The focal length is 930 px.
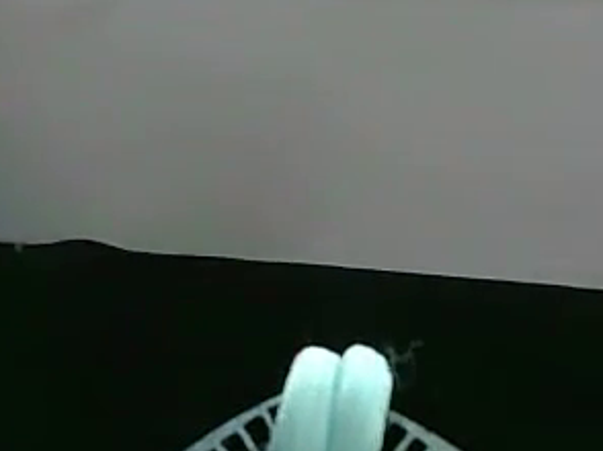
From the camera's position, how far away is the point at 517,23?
47.9cm

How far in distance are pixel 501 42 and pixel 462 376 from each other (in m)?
0.196

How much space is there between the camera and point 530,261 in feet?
1.916

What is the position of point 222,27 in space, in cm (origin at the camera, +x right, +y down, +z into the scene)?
(-4.4, -11.0, 52.7)

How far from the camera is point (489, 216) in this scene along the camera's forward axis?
56.9 cm

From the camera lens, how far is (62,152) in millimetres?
628

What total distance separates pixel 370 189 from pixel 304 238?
0.068 m

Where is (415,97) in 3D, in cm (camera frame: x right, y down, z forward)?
(6.5, -7.3, 52.6)

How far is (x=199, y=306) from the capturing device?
2.095ft

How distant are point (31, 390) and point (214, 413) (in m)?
0.125

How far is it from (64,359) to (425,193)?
10.20 inches

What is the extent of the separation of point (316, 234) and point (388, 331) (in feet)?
0.272

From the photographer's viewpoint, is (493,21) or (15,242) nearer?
(493,21)

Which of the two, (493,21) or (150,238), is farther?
(150,238)

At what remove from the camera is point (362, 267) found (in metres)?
0.627

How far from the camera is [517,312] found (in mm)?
580

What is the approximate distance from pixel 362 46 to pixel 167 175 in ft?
0.566

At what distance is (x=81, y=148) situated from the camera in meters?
0.621

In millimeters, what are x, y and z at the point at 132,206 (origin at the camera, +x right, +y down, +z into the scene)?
(-115, -13, 645)

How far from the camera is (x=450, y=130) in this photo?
1.754 ft
